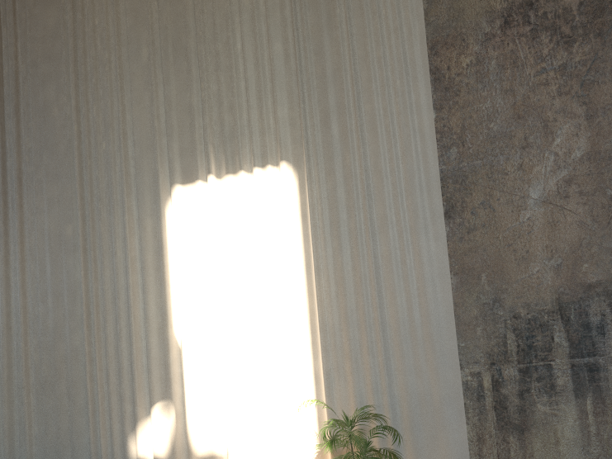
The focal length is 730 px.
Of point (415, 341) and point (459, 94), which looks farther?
point (459, 94)

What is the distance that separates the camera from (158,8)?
1061 cm

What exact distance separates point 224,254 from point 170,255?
820 mm

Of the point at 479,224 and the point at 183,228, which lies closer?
the point at 479,224

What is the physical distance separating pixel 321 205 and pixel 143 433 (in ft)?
12.6

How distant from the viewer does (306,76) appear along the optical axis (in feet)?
31.2

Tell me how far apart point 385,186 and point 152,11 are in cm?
433

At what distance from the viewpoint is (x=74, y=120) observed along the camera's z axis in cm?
1073

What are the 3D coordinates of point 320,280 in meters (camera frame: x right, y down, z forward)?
(0.18, 0.62, 8.87)

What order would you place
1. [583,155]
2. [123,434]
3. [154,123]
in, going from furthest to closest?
[154,123], [123,434], [583,155]

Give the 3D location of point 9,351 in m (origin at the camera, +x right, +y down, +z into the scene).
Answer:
(-4.39, 1.79, 10.55)

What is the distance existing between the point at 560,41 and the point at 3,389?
8678 mm

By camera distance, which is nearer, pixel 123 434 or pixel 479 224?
pixel 479 224

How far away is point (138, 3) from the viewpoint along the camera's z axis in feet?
35.2

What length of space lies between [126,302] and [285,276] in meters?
2.39

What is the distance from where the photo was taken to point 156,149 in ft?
33.2

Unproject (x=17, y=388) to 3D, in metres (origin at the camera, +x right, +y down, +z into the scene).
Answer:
(-4.23, 2.31, 10.38)

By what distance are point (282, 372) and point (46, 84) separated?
5713 millimetres

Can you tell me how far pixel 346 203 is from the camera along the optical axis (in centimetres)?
897

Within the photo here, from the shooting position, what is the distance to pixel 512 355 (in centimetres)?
800

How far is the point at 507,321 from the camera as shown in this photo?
8.11m

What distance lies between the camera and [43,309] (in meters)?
10.4

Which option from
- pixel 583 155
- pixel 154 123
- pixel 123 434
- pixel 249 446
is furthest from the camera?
pixel 154 123
